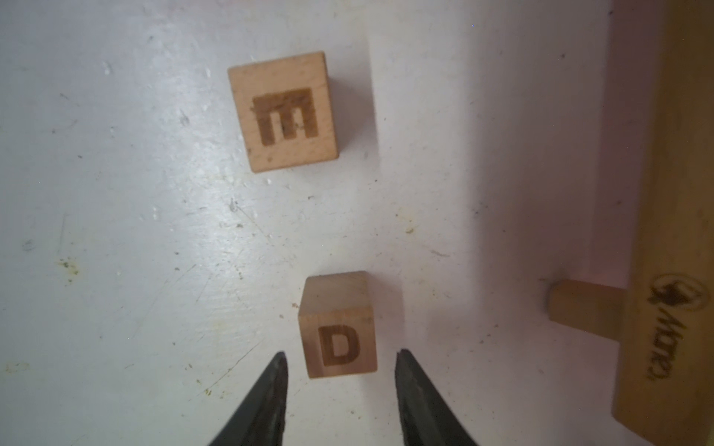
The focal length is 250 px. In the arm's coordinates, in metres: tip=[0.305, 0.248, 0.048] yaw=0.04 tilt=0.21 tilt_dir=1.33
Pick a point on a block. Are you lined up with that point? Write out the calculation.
Block: at (281, 90)
Where the gripper would land: (347, 352)
Gap right in the picture ≈ -0.020 m
Gap up in the picture ≈ 0.091 m
Picture right, in the arm's axes = (cos(yaw), sin(yaw)) = (cos(0.04), sin(0.04)) = (0.999, 0.040)
Picture up, in the arm's axes = (-sin(yaw), cos(yaw)) = (-0.040, 0.999)
Move = gap right · picture right + gap up · picture up = -0.020 · (0.999, 0.040) + 0.091 · (-0.040, 0.999) = (-0.024, 0.090) m
Goal = tip + move = (0.305, 0.248) + (-0.024, 0.090) = (0.281, 0.338) m
Length of the move = √((-0.024)² + 0.090²) = 0.093 m
Lined up (within 0.02 m)? 0.093 ≥ 0.02, so no
